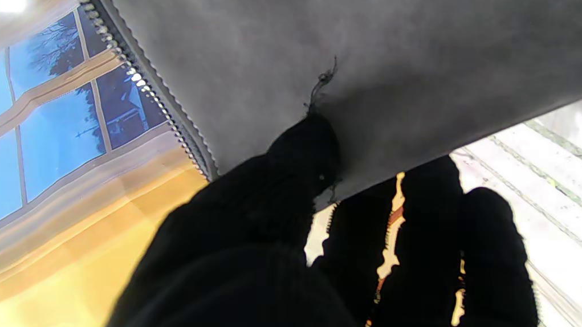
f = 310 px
distance camera to pixel [521, 176] - 0.252 metres.
camera depth of pixel [258, 87] - 0.130 metres.
3D distance between pixel [244, 128] and pixel [521, 176] - 0.246 metres.
depth at pixel [244, 128] - 0.139 metres.
pixel [131, 174] range from camera - 0.601 metres.
pixel [555, 95] depth from viewpoint - 0.098 metres.
pixel [36, 285] camera distance - 0.582 metres.
